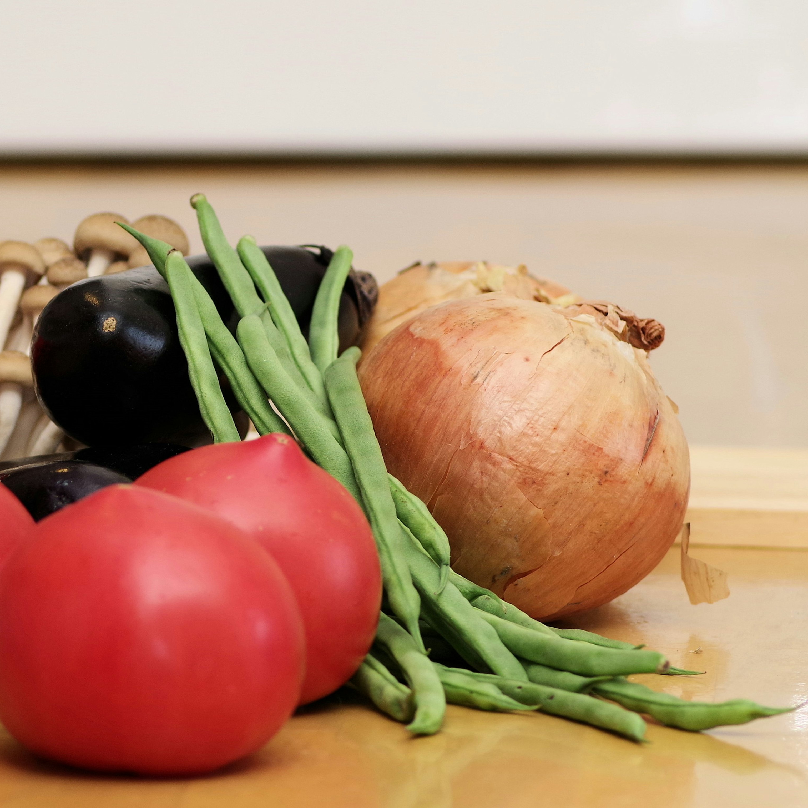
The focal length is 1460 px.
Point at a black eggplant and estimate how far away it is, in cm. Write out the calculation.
Pixel: (143, 352)
Edge pixels: (37, 391), (370, 276)
Apparent size = √((370 - 37)² + (391 - 276)²) = 352 px
Actual size ≈ 10.3 cm
Depth = focal length × actual size / apparent size = 1460 × 10.3 / 352 = 42.7 cm
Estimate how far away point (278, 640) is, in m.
0.283
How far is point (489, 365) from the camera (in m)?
0.390
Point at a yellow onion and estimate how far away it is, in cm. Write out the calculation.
Pixel: (533, 443)
Edge pixels: (417, 313), (648, 571)
Apparent size = √((648 - 417)² + (571 - 313)²) = 346 px
Actual size ≈ 9.2 cm
Depth = focal length × actual size / apparent size = 1460 × 9.2 / 346 = 38.8 cm
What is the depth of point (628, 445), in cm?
38.6
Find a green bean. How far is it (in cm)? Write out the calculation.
Pixel: (374, 487)
Edge pixels: (338, 359), (419, 647)
Apparent size = √((419 - 338)² + (647 - 359)²) = 299 px
Actual size ≈ 7.3 cm
Depth = focal length × actual size / apparent size = 1460 × 7.3 / 299 = 35.6 cm
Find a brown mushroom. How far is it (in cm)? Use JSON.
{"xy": [8, 289], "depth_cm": 52.0}
